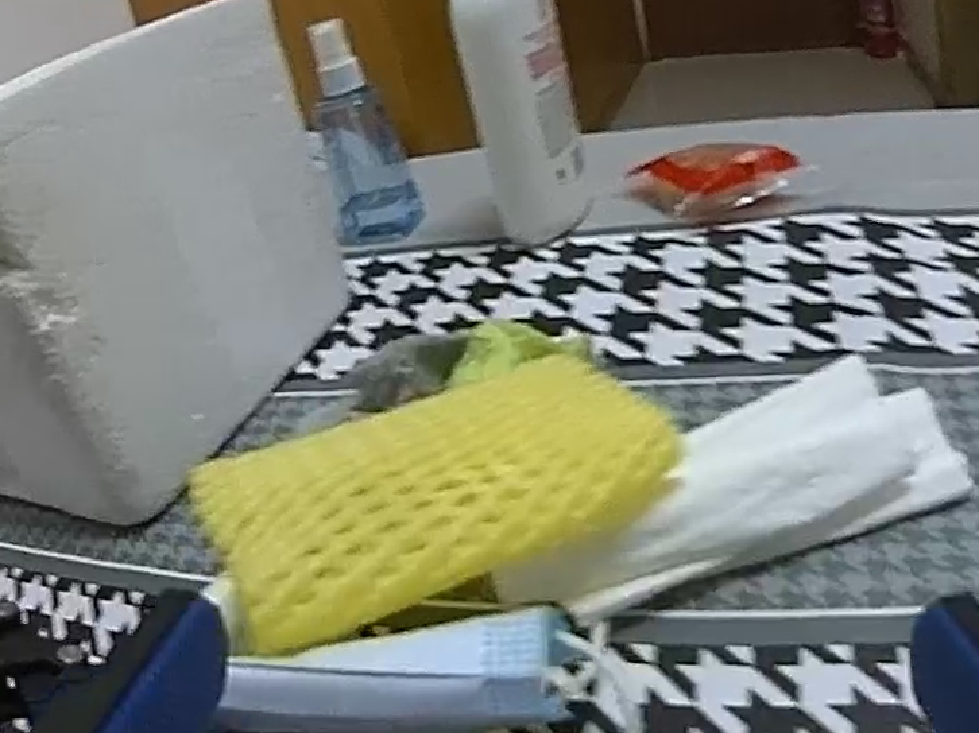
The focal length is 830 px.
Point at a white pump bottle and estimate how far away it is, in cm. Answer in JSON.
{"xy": [517, 76], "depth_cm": 36.5}
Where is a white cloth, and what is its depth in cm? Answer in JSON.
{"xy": [780, 496], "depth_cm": 20.5}
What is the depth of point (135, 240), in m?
0.262
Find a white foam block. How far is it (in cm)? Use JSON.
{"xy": [78, 251], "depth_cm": 23.8}
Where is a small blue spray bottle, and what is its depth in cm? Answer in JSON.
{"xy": [356, 156], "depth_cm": 44.0}
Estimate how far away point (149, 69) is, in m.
0.260
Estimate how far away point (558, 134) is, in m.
0.393
